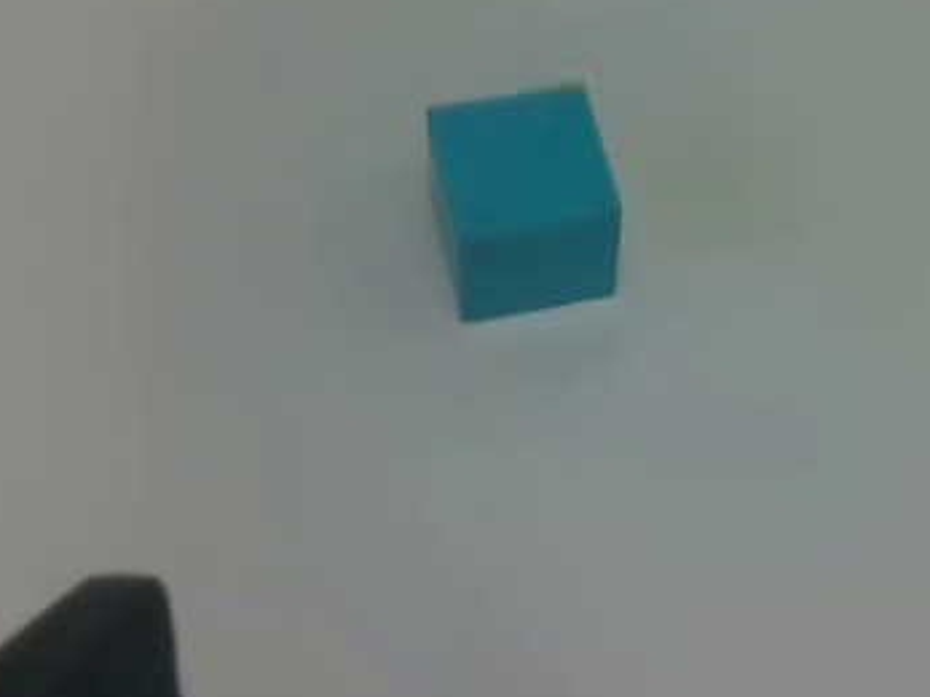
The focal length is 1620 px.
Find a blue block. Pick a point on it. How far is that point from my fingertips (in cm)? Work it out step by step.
Where the fingertips would meet: pixel (705, 629), depth ≈ 12.4 cm
Blue block: pixel (523, 188), depth ≈ 36.9 cm
Forward = object depth - fingertip depth = 36.9 - 12.4 = 24.5 cm
Right of the fingertips ≈ -3.4 cm
Down from the fingertips ≈ -4.0 cm
Total distance = sqrt(forward^2 + right^2 + down^2) = sqrt(24.5^2 + (-3.4)^2 + (-4.0)^2) = 25.1 cm
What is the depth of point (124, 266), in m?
0.39
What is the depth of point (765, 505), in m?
0.37
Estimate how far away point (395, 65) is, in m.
0.43
